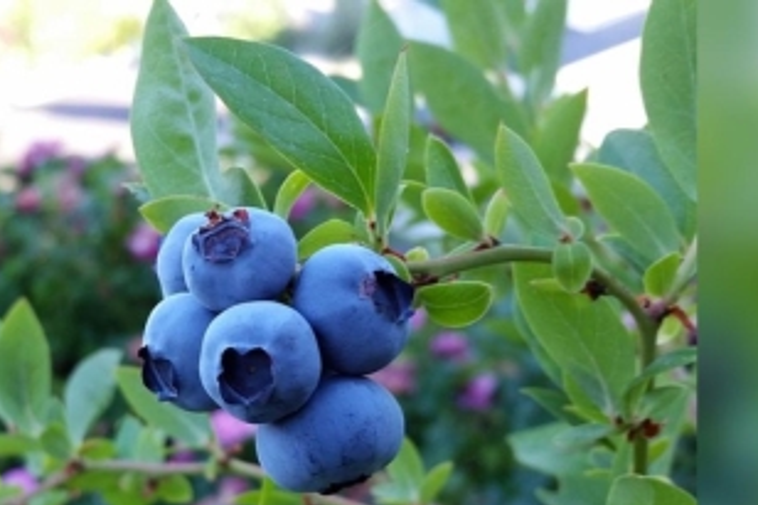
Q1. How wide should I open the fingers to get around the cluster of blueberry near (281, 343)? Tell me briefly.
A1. Around 2.6cm across.

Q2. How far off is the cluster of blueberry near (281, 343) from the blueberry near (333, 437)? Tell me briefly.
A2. Roughly 1.3cm.

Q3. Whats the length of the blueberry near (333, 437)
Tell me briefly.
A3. I'd say 1.6cm.

